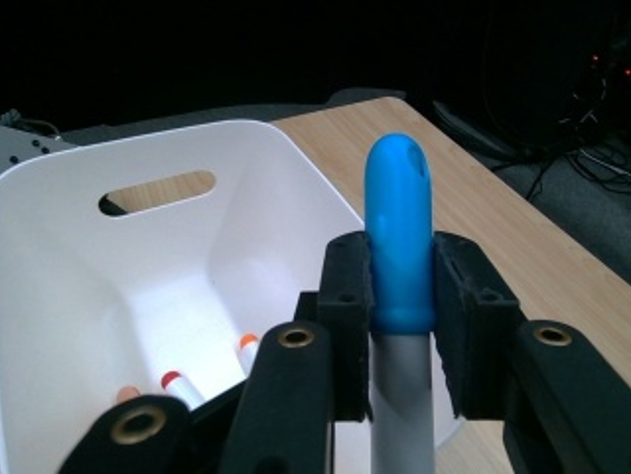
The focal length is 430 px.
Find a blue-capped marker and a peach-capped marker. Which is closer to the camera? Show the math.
Blue-capped marker: pixel (397, 180), depth ≈ 11.2 cm
Peach-capped marker: pixel (178, 386), depth ≈ 30.8 cm
Comparison: 11.2 < 30.8
Closer to the camera: blue-capped marker
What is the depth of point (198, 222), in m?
0.352
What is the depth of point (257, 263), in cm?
39.4
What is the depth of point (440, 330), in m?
0.092
